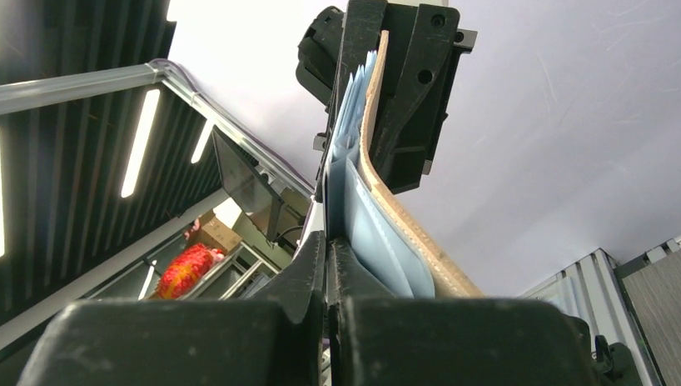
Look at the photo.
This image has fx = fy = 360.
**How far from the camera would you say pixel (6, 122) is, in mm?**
1898 millimeters.

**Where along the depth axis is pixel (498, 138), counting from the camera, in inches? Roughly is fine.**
24 inches.

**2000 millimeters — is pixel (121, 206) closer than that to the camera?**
No.

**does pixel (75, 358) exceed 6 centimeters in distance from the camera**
No.

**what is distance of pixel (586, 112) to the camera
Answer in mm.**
554 millimeters.

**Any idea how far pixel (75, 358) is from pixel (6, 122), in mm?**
2618 millimeters.

